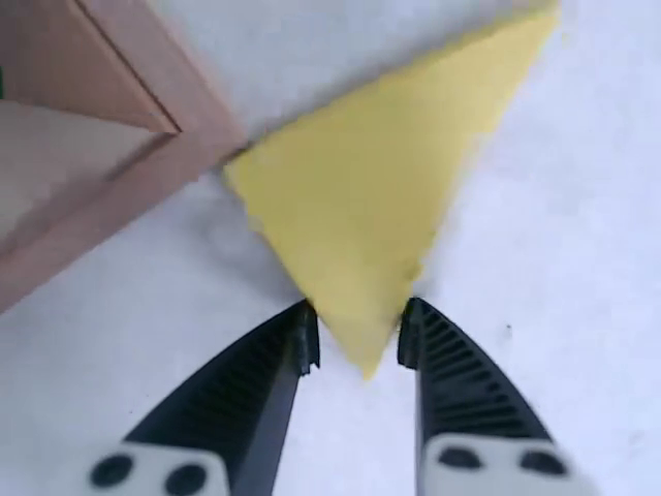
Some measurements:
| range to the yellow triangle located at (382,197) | 11.4 centimetres |
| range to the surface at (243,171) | 11.2 centimetres |
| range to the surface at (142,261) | 12.6 centimetres |
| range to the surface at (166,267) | 12.5 centimetres |
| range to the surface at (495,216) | 11.1 centimetres |
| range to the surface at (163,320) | 13.4 centimetres |
